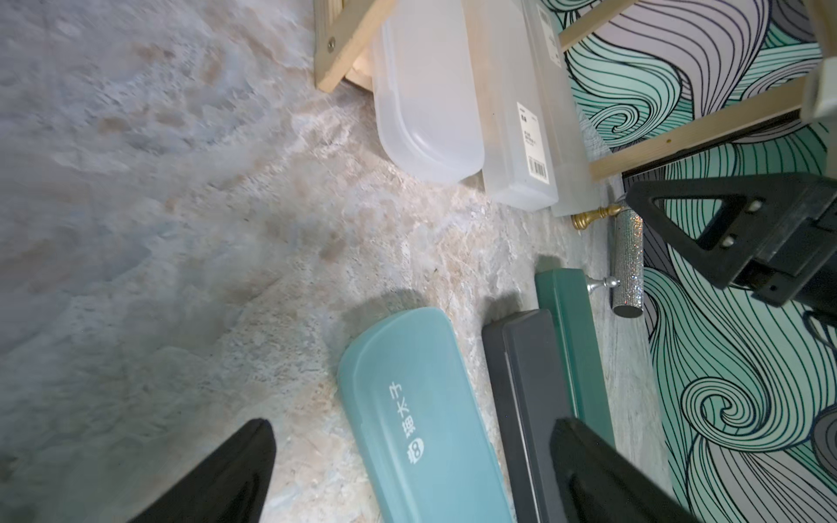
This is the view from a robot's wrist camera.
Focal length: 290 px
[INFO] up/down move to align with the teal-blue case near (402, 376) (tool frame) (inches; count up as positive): -1
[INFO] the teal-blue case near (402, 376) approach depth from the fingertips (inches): 2
